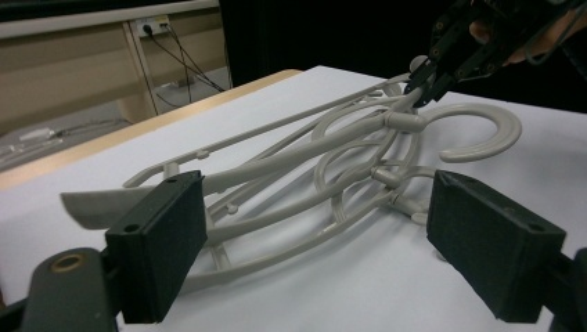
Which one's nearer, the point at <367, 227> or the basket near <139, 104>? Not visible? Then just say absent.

absent

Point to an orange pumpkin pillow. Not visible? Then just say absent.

absent

